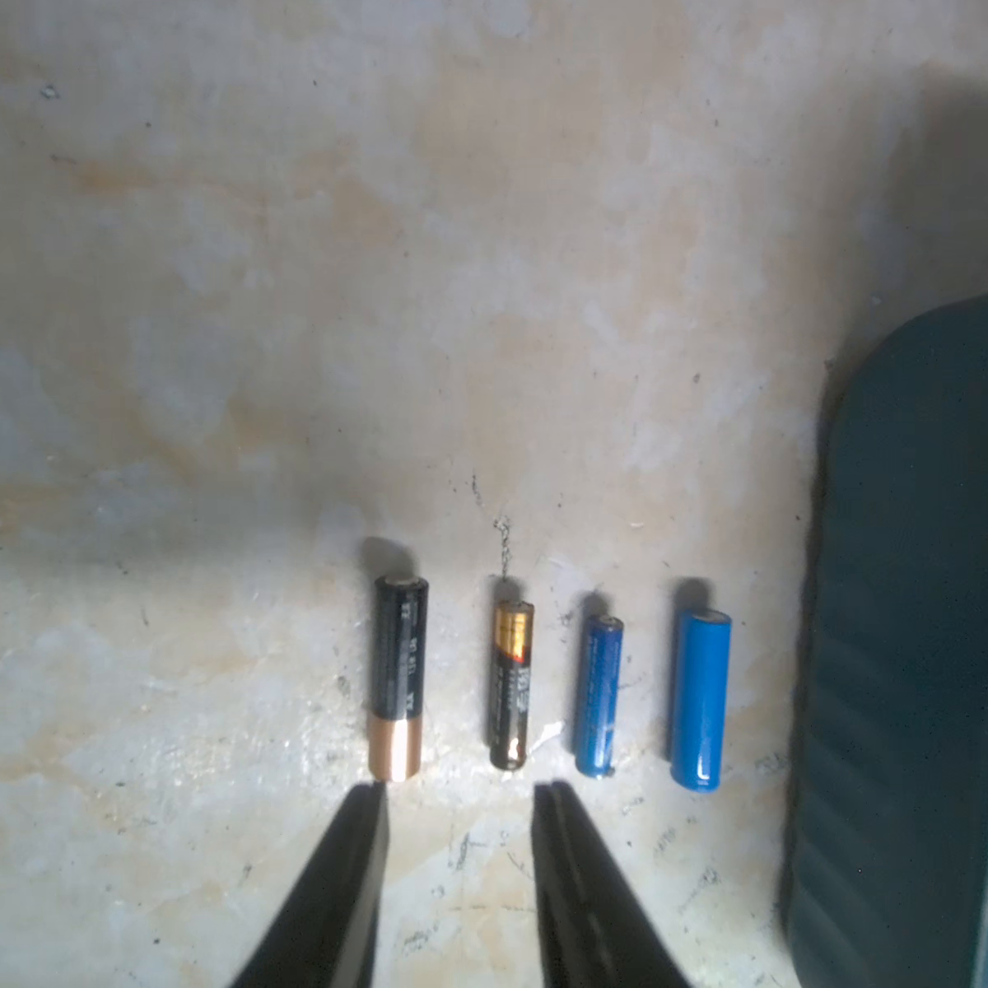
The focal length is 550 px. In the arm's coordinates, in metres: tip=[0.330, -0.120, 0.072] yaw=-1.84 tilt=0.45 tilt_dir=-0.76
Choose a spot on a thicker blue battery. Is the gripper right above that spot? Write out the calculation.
Thicker blue battery: at (705, 626)
Going straight down, the gripper lands at: (431, 673)
Error right in the picture ≈ 0.076 m
Error up in the picture ≈ 0.012 m
Picture right, in the arm's axes = (cos(yaw), sin(yaw)) = (cos(-1.84), sin(-1.84)) = (-0.266, -0.964)
Picture up, in the arm's axes = (-sin(yaw), cos(yaw)) = (0.964, -0.266)
Move = error right · picture right + error up · picture up = 0.076 · (-0.266, -0.964) + 0.012 · (0.964, -0.266) = (-0.009, -0.076) m
Target = tip + move = (0.330, -0.120) + (-0.009, -0.076) = (0.321, -0.196) m
Length of the move = √((-0.009)² + (-0.076)²) = 0.077 m
Lined up (within 0.02 m)? 0.077 ≥ 0.02, so no
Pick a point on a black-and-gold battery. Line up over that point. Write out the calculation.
Black-and-gold battery: at (403, 591)
Going straight down, the gripper lands at: (431, 673)
Error right in the picture ≈ -0.009 m
Error up in the picture ≈ 0.025 m
Picture right, in the arm's axes = (cos(yaw), sin(yaw)) = (cos(-1.84), sin(-1.84)) = (-0.266, -0.964)
Picture up, in the arm's axes = (-sin(yaw), cos(yaw)) = (0.964, -0.266)
Move = error right · picture right + error up · picture up = -0.009 · (-0.266, -0.964) + 0.025 · (0.964, -0.266) = (0.026, 0.002) m
Target = tip + move = (0.330, -0.120) + (0.026, 0.002) = (0.356, -0.118) m
Length of the move = √(0.026² + 0.002²) = 0.026 m
Lined up before moving (within 0.02 m)? 0.026 ≥ 0.02, so no
